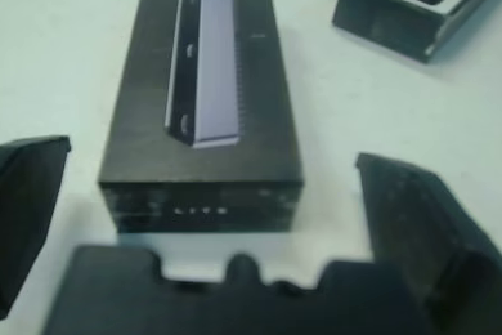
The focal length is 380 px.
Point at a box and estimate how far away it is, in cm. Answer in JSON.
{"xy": [201, 156], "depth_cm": 10.1}
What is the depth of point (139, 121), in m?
0.109
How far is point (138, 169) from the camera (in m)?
0.099
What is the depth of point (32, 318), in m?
0.101
